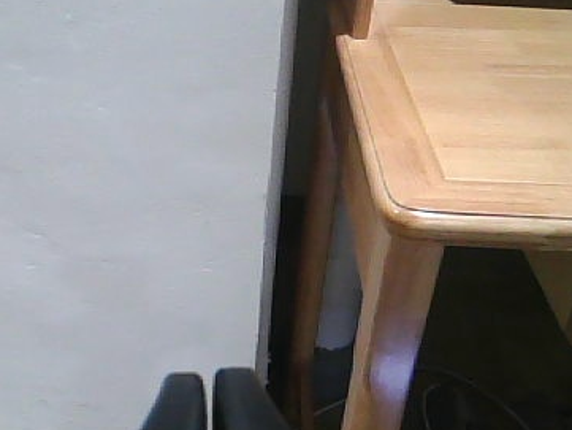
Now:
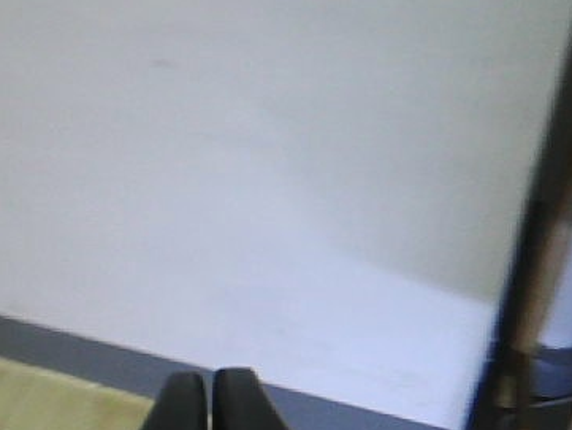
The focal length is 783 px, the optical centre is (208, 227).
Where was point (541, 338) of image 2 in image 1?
[317, 342]
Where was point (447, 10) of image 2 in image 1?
[149, 39]
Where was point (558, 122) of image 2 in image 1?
[295, 133]
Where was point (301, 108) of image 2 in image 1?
[13, 160]
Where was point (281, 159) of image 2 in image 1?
[2, 218]
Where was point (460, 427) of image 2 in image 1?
out of view
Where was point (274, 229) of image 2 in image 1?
[12, 294]
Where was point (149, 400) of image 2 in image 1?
out of view
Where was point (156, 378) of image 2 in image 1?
out of view
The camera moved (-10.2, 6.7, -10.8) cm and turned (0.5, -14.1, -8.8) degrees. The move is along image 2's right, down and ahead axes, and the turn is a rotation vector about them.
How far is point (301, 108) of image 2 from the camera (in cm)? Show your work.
In image 1: (13, 160)
Lens distortion: small
Corrected for the turn = (13, 160) rotated by (-0.5, 14.1, 8.8) degrees = (220, 155)
Parallax in x = 220 - 301 = -81 px
Pixels from centre = 220 - 208 = 12 px
Depth = (focal length * move right - pixels from centre * move ahead) / parallax = (783 * (-10.2) - 12 * (-10.8)) / (-81) = (-7986.6 - (-129.6)) / (-81) = -7857 / (-81) = 97.0 cm
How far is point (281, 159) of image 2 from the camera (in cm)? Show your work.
In image 1: (2, 218)
Lens distortion: small
Corrected for the turn = (2, 218) rotated by (-0.5, 14.1, 8.8) degrees = (202, 209)
Parallax in x = 202 - 281 = -79 px
Pixels from centre = 202 - 208 = -6 px
Depth = (focal length * move right - pixels from centre * move ahead) / parallax = (783 * (-10.2) - (-6) * (-10.8)) / (-79) = (-7986.6 - 64.8) / (-79) = -8051.4 / (-79) = 101.9 cm
